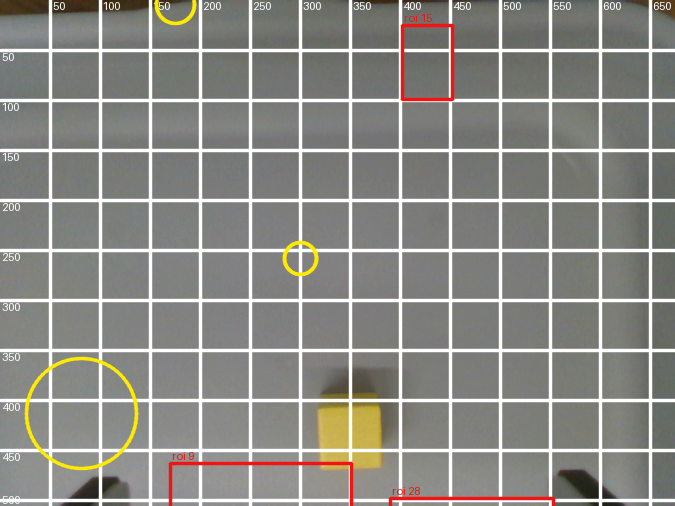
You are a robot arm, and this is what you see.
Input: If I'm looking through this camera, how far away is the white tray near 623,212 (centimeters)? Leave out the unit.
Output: 49.4
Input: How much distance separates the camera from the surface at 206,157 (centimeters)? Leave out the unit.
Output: 49.4
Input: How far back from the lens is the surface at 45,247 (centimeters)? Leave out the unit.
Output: 49.4
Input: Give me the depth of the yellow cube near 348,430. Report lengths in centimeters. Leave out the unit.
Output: 45.4
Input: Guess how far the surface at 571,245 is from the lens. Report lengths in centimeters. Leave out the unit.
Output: 49.8
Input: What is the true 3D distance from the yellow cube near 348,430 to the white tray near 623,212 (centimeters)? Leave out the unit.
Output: 26.4
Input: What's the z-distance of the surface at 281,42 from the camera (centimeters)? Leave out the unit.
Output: 48.3
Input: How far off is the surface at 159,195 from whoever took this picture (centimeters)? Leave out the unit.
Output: 49.4
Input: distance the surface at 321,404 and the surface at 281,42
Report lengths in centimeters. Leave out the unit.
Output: 26.9
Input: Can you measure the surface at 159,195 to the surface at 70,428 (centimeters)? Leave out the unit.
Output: 19.0
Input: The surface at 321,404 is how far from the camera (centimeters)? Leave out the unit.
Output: 46.8
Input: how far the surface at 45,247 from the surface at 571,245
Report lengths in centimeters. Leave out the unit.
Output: 40.1
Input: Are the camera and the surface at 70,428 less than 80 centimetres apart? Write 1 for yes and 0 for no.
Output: 1
